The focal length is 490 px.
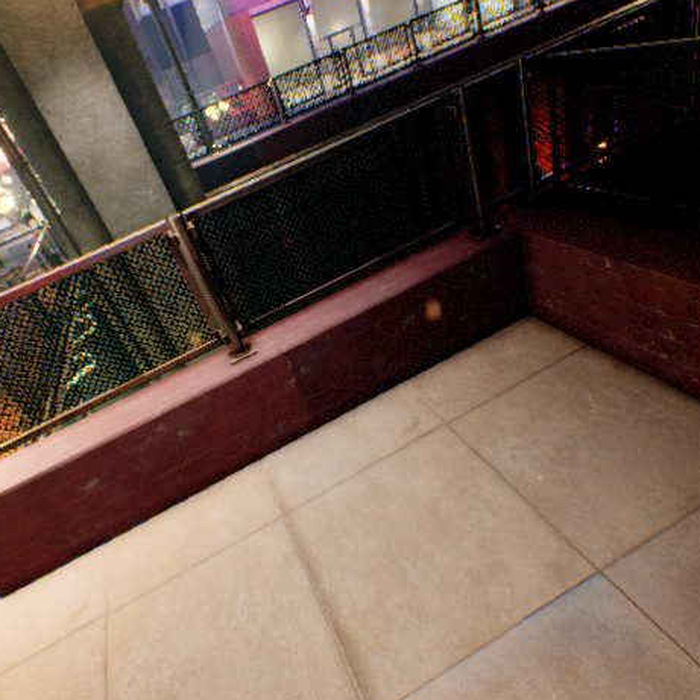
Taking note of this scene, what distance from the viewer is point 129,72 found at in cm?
920

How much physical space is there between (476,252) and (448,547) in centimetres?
247

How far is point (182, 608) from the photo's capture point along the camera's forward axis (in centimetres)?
344

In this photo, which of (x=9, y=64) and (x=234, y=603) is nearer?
(x=234, y=603)

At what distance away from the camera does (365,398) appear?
4.63 metres

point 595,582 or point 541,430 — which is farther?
point 541,430

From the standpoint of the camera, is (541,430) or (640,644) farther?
(541,430)

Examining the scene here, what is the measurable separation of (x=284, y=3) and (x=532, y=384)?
23.5m

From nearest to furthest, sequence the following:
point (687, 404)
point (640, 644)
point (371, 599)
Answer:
point (640, 644) → point (371, 599) → point (687, 404)

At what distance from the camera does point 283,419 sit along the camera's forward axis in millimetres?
4330

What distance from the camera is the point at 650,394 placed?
392 cm

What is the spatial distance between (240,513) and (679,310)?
352 cm

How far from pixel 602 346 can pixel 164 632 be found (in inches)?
160

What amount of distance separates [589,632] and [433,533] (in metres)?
0.98

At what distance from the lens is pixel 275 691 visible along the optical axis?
289 cm

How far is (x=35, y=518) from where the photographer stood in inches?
146

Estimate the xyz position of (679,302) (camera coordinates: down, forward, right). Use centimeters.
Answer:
(-32, 348, 216)

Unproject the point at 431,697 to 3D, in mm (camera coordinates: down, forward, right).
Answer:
(1817, 2708, 409)

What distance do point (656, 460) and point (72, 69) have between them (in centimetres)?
1070

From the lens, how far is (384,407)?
453cm

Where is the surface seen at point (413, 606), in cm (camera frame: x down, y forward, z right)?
(155, 309, 36)

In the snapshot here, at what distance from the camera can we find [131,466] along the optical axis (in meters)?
3.88

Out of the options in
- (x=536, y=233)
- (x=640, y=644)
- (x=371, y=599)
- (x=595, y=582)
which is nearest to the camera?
(x=640, y=644)
